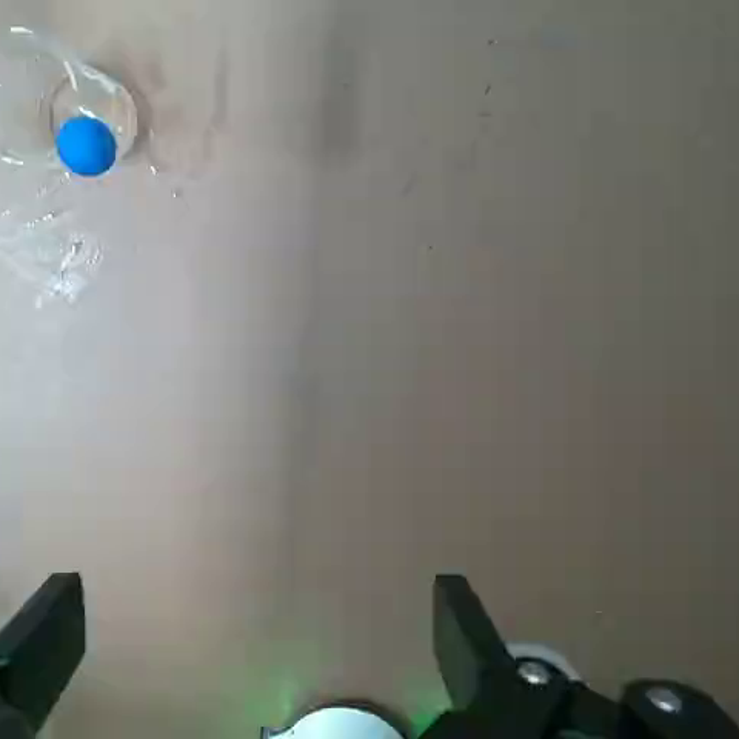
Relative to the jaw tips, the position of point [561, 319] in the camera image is higher.
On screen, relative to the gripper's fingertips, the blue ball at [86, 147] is higher.
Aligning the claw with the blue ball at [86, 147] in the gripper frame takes 11.5 centimeters to the left and 16.3 centimeters up.
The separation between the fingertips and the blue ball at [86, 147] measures 29.2 centimeters.
